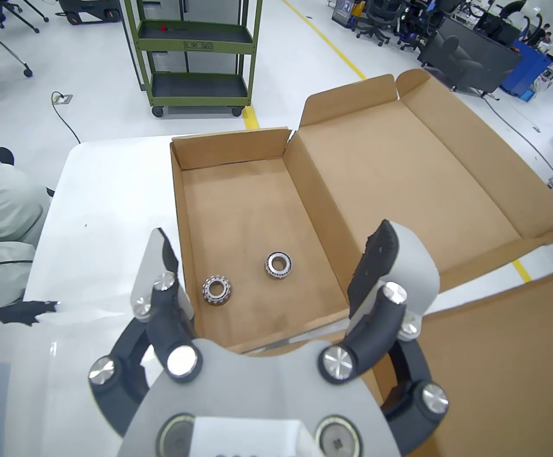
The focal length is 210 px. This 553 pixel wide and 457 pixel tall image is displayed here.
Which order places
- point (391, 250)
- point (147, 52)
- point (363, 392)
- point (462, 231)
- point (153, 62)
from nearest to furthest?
1. point (363, 392)
2. point (391, 250)
3. point (462, 231)
4. point (147, 52)
5. point (153, 62)

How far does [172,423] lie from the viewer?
4.6 cm

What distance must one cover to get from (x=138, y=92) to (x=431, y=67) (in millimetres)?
3411

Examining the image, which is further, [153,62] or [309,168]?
[153,62]

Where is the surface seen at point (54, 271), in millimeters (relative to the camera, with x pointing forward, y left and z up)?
(271, 299, -70)

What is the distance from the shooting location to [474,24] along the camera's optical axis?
1906mm

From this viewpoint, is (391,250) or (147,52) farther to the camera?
(147,52)

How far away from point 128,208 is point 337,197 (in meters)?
0.330

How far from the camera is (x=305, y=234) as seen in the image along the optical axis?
1.102ft

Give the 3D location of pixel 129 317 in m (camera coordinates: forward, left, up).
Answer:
(0.255, 0.177, -0.122)

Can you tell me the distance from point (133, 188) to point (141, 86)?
162.8cm

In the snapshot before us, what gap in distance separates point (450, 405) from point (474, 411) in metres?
0.020

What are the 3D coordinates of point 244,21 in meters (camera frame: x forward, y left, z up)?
(1.230, 0.158, 1.250)

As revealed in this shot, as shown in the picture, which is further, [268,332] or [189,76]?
[189,76]

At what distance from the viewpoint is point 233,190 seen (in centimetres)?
36.7

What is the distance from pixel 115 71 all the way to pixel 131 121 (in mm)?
731

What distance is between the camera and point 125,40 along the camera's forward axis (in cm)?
191.2

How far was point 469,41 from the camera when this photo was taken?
1916 mm

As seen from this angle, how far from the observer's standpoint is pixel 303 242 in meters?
0.328

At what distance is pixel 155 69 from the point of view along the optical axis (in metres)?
1.362

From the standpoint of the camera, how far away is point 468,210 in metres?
0.264

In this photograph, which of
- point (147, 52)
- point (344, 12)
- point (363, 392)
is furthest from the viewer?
point (344, 12)

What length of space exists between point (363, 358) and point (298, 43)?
3.056m
